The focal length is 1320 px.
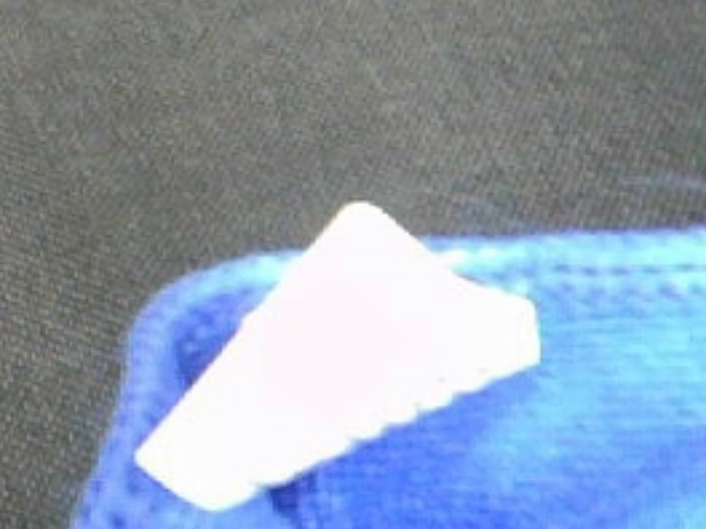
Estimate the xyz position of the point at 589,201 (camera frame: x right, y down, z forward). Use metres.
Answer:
(0.047, -0.012, 0.266)

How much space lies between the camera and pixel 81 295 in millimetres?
266

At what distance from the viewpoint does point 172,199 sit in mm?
273

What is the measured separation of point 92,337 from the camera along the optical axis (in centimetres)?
26.0

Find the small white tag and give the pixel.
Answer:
(340, 388)

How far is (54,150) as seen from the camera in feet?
0.919

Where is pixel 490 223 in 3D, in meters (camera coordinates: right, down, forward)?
(0.027, -0.008, 0.266)

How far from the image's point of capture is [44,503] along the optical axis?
9.66 inches

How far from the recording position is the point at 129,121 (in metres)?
0.283

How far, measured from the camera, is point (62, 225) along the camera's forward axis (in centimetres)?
27.2

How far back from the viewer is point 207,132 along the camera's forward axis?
0.280 meters
